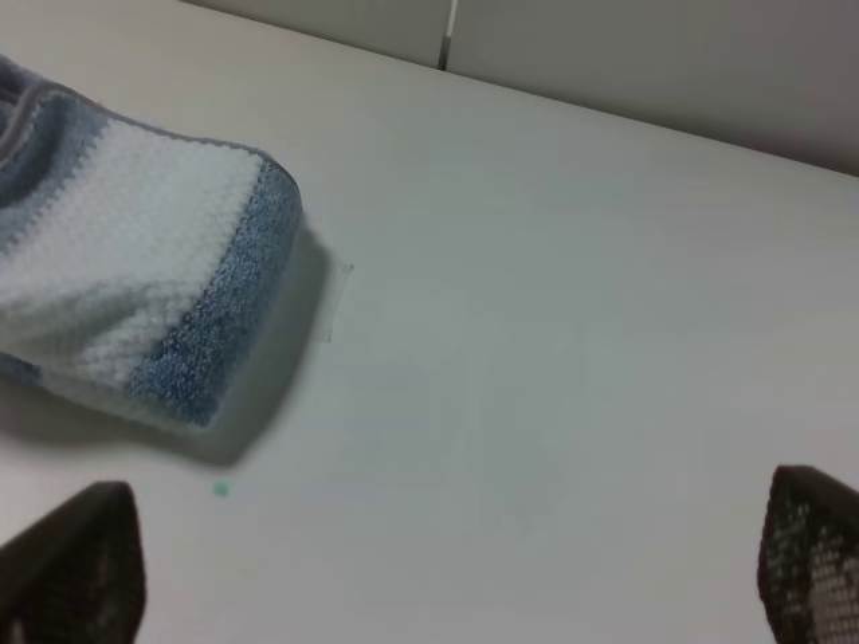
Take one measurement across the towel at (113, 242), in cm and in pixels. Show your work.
Actual span ~ 15.9 cm
Edges: (59, 394), (155, 128)
Apparent span = sqrt((155 - 59)**2 + (394 - 128)**2) = 283 px
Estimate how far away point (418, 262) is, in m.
0.527
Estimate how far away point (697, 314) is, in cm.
53.4
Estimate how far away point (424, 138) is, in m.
0.612
